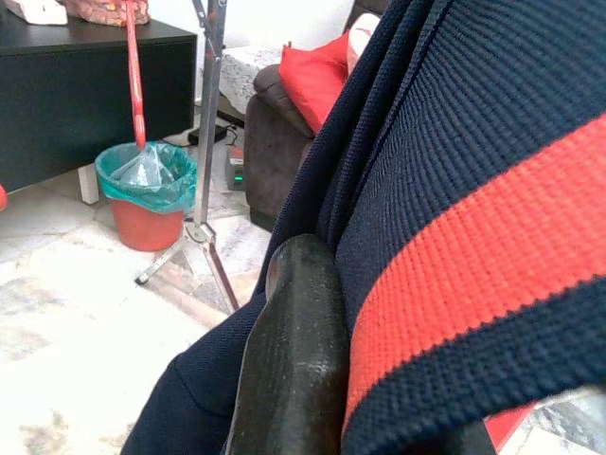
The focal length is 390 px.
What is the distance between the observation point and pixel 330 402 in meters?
0.054

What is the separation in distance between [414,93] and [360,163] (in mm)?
20

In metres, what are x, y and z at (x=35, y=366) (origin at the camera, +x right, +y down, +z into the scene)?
(-0.574, 0.285, 0.785)

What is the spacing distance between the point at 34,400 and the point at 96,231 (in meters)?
0.512

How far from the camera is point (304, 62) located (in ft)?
3.053

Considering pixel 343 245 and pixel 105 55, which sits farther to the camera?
pixel 105 55

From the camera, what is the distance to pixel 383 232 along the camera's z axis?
0.062 m

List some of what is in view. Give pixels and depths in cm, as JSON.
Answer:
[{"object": "striped knit", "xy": [474, 237], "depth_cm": 5.1}]

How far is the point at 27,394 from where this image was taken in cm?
74.4

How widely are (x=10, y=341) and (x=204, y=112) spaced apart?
2.138 feet

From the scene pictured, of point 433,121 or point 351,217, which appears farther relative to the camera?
point 351,217

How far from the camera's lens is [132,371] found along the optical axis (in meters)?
0.830

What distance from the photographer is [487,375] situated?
0.042m

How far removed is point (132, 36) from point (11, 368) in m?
0.713

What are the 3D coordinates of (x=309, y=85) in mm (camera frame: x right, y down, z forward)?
(-6, -355, 950)

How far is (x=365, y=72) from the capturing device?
79 millimetres

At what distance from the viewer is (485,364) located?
0.043 m

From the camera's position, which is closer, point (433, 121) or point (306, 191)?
point (433, 121)
